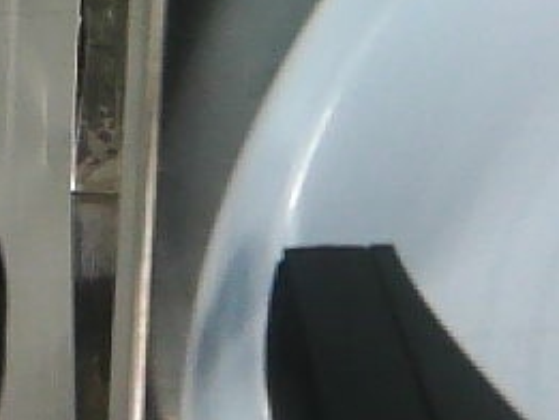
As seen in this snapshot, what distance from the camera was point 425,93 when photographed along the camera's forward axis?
0.134 metres

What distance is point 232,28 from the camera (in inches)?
4.96

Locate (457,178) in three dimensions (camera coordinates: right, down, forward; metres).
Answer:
(0.022, -0.004, 0.139)

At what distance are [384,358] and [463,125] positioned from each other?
0.153ft

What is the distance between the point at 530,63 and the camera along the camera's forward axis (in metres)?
0.136

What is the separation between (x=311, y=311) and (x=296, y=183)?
3.2 cm

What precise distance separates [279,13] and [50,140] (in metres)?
0.777

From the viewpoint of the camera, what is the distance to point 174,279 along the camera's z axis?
0.439ft

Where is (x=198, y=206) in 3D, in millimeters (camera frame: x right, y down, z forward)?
(-10, 0, 132)

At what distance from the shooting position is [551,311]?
15.0 centimetres

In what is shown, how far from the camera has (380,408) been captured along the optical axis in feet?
0.302

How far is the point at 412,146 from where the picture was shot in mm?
136

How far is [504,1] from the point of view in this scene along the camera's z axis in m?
0.133

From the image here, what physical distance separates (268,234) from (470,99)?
3.0 centimetres

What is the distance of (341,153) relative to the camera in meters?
0.134

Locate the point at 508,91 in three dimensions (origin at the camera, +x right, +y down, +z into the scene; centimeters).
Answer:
(2.8, -1.5, 13.7)

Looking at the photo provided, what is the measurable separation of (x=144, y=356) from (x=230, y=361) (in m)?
0.011
